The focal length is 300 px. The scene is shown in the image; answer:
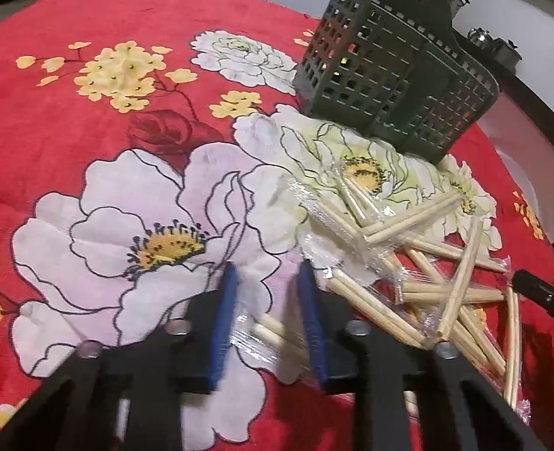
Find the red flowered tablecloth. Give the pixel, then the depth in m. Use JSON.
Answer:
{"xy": [24, 137], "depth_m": 0.107}

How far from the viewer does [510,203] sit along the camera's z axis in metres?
0.325

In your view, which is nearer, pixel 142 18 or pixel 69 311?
pixel 69 311

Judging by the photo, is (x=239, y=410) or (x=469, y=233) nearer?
(x=239, y=410)

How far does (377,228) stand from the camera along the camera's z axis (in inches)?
5.94

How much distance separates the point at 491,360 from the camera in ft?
0.478

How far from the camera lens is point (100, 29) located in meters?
0.189

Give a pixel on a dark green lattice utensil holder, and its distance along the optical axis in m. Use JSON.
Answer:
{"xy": [398, 89], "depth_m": 0.216}

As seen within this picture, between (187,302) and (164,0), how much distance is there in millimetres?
374

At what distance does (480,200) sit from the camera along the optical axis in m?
0.282

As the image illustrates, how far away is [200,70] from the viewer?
20.4cm

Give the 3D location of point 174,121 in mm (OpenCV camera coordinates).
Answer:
(-60, -60, 159)

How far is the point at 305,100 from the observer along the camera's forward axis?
227 millimetres

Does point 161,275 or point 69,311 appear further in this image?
point 161,275

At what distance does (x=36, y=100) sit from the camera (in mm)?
123

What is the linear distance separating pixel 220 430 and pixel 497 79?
776 mm

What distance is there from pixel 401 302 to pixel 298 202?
7.5 centimetres

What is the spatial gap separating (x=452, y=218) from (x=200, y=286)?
0.220 meters

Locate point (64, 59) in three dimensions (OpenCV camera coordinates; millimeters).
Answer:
(-158, -120, 151)
